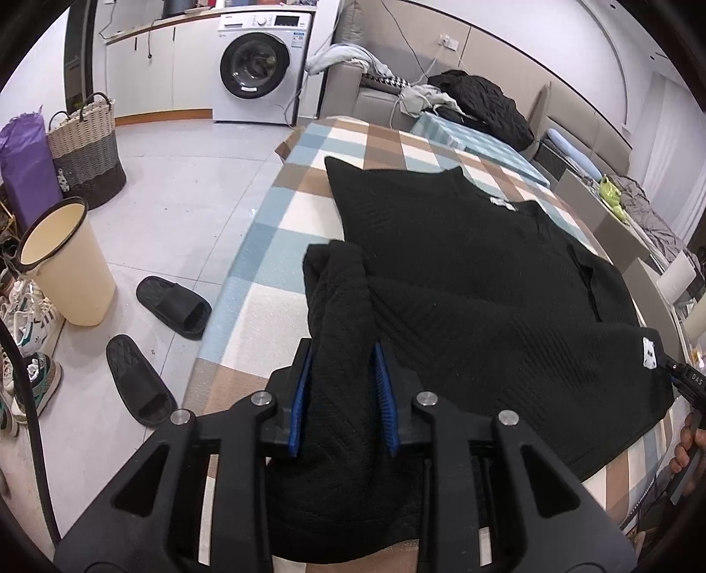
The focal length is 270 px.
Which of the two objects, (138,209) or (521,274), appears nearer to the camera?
(521,274)

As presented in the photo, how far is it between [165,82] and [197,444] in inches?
112.99

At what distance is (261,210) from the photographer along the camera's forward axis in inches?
10.85

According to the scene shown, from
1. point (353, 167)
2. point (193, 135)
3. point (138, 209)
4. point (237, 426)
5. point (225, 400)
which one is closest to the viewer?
point (237, 426)

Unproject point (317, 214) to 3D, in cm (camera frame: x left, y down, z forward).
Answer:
(3.0, -6.9, 28.6)

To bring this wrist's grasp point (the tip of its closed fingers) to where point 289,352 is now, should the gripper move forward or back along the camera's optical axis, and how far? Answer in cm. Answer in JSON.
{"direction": "forward", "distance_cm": 4.7}

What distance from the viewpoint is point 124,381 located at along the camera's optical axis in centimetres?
51.0

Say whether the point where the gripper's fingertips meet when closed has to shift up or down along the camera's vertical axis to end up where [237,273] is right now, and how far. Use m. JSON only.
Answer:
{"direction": "up", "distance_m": 0.040}

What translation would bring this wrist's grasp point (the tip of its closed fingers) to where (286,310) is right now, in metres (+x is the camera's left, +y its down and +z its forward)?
(0.044, -0.012, 0.070)

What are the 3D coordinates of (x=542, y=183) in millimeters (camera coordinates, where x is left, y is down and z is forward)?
(-1071, -527, 1142)

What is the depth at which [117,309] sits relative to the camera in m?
0.689

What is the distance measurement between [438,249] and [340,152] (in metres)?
0.258

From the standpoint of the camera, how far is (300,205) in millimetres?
292

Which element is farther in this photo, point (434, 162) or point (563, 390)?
point (434, 162)

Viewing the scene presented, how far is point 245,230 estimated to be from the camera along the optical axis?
1.055 meters

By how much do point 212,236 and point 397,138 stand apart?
807 millimetres

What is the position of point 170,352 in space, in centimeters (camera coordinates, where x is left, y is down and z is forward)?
(50.2, 20.9, 65.2)

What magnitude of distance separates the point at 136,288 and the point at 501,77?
3.404 metres

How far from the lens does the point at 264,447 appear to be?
0.062 metres

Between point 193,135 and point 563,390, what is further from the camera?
point 193,135

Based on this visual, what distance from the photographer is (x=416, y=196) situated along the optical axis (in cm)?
32.0

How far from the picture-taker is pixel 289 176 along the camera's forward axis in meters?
0.332

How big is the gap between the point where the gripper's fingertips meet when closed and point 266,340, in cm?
7.4

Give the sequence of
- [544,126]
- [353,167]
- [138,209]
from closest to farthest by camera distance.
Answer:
[353,167] → [138,209] → [544,126]

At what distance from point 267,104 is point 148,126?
1218 millimetres

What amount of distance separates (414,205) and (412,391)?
0.842 feet

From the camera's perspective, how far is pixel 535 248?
1.017 ft
